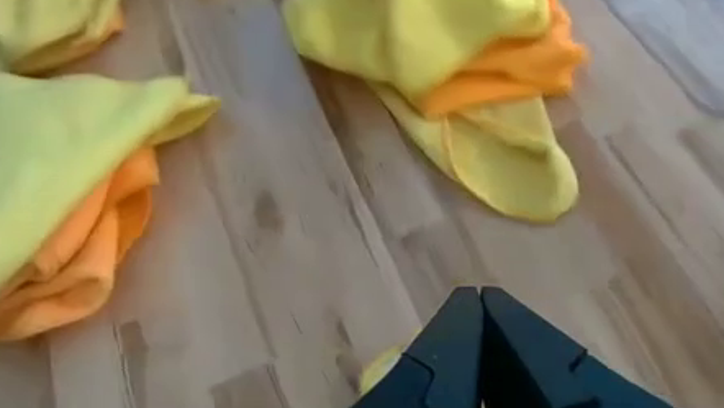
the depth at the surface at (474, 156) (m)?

0.374 m.

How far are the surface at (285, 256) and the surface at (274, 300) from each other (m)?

0.031 m.

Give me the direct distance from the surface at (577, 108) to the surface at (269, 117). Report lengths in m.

0.237 m.

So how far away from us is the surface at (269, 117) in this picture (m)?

0.428 m.

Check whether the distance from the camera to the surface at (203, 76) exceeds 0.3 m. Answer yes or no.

Yes.

